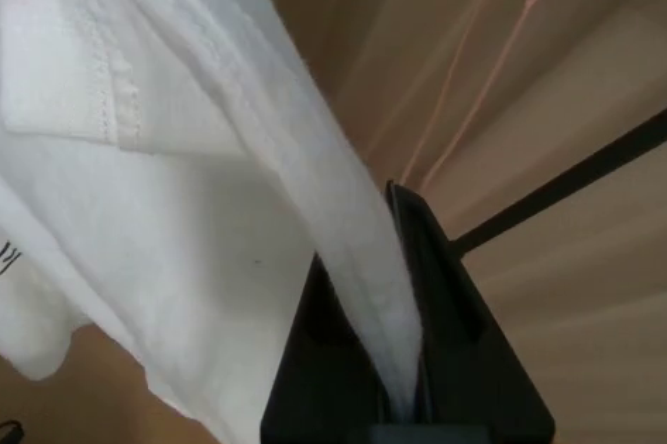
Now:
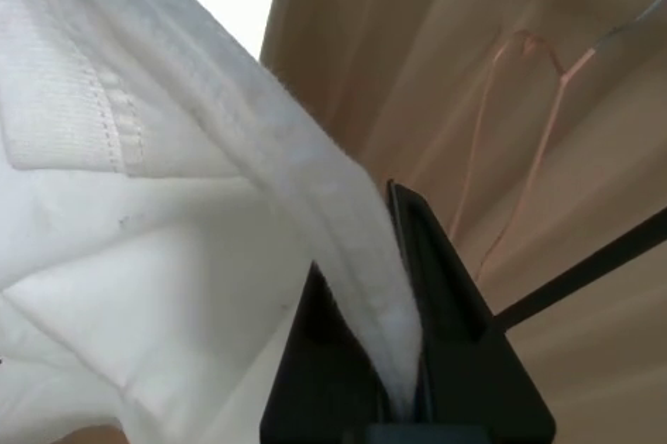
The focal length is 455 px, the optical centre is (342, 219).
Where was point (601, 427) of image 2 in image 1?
[548, 361]
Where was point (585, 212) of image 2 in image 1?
[553, 152]
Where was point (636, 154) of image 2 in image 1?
[607, 97]
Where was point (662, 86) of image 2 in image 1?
[640, 28]
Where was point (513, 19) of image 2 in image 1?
out of view
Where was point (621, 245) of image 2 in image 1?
[566, 177]
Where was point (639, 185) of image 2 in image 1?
[606, 129]
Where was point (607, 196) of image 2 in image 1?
[575, 138]
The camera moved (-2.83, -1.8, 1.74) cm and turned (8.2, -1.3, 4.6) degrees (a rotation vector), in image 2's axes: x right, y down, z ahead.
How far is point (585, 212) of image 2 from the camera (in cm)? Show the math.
Same point in image 1: (553, 152)
Lens distortion: small
Without the rotation = (553, 152) rotated by (-8.2, 1.3, -4.6) degrees = (559, 200)
Parallax in x = 559 − 585 = -26 px
Pixels from centre = 559 − 342 = 217 px
Depth = (focal length × move right − pixels from centre × move ahead) ÷ parallax = (455 × (-2.83) − 217 × 1.74) ÷ (-26) = (-1287.65 − 377.58) ÷ (-26) = -1665.23 ÷ (-26) = 64.0 cm
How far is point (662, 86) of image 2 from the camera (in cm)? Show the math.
Same point in image 1: (640, 28)
Lens distortion: small
Without the rotation = (640, 28) rotated by (-8.2, 1.3, -4.6) degrees = (626, 76)
Parallax in x = 626 − 662 = -36 px
Pixels from centre = 626 − 342 = 284 px
Depth = (focal length × move right − pixels from centre × move ahead) ÷ parallax = (455 × (-2.83) − 284 × 1.74) ÷ (-36) = (-1287.65 − 494.16) ÷ (-36) = -1781.81 ÷ (-36) = 49.5 cm
